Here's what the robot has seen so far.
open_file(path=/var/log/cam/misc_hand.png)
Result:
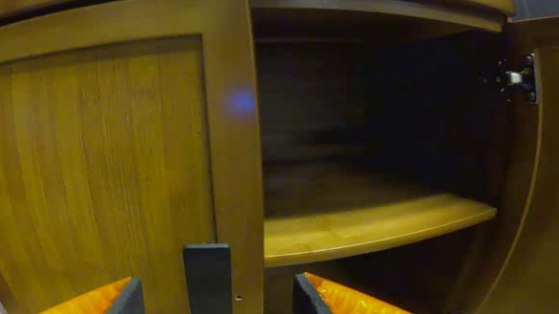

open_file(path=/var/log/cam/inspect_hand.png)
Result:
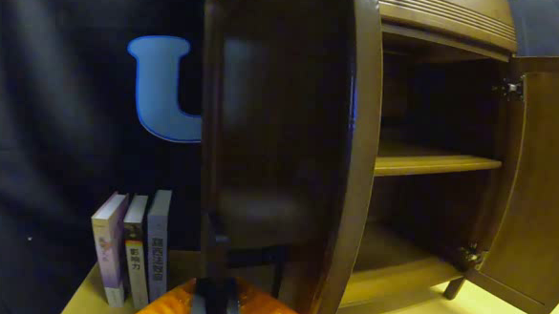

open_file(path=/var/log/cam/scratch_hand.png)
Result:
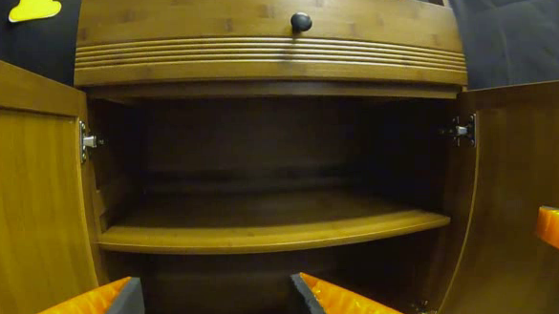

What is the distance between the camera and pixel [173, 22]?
32.7 centimetres.
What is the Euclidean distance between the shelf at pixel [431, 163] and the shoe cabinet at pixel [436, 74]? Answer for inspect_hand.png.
36.8 centimetres.
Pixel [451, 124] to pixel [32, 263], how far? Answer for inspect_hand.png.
127.6 centimetres.
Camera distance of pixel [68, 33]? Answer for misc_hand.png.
16.0 centimetres.
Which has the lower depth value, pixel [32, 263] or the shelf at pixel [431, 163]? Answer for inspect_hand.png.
The shelf at pixel [431, 163].
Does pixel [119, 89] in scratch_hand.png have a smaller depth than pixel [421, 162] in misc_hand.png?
Yep.
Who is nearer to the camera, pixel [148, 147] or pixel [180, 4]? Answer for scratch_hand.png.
Pixel [180, 4].
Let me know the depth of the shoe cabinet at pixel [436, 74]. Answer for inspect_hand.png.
69.9 centimetres.
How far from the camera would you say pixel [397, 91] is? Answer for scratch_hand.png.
40.4 centimetres.
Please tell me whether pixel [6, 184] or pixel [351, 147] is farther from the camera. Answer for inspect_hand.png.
Pixel [6, 184].
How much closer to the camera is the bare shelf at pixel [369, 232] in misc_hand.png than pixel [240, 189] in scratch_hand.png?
44.6 centimetres.
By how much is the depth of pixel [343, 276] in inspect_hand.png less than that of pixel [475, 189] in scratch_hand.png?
28.4 centimetres.
